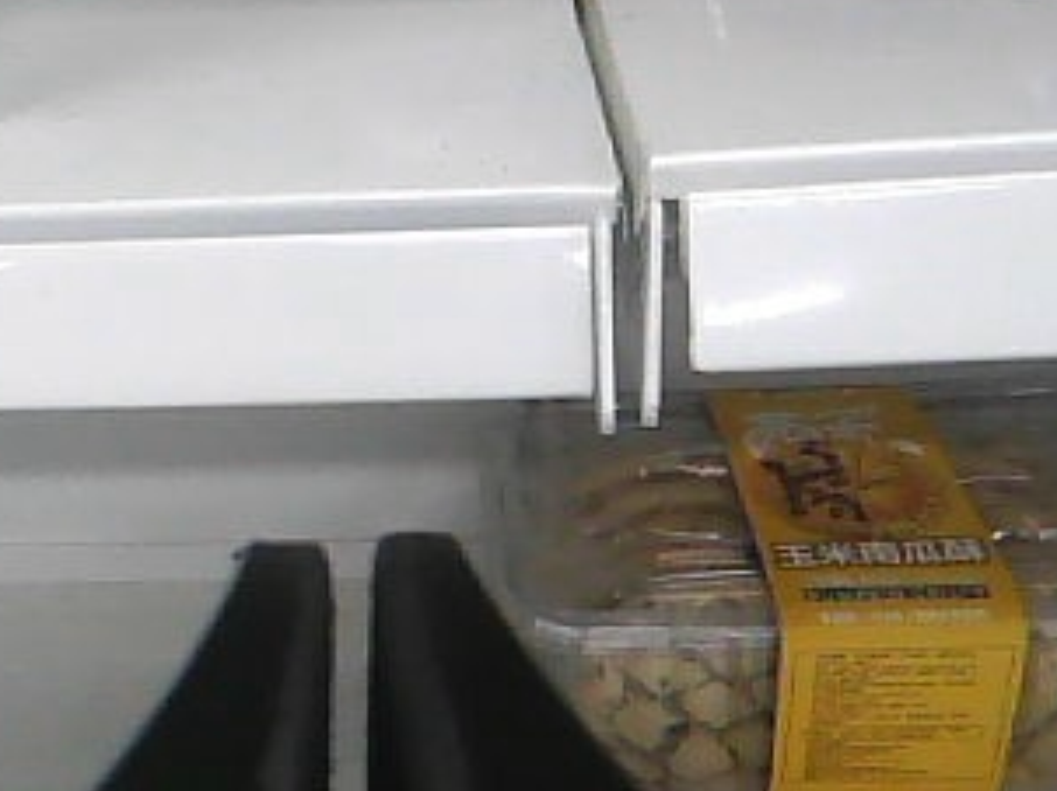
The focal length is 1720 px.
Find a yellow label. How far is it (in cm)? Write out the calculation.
Location: (904, 621)
Edges: (779, 609), (1008, 577)
Size in pixels = √((1008 - 779)² + (609 - 577)²) = 231 px
True size ≈ 7.1 cm
Depth = focal length × true size / size in pixels = 1720 × 7.1 / 231 = 52.9 cm
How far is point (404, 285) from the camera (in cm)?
28.8
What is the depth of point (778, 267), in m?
0.27
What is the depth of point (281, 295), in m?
0.29
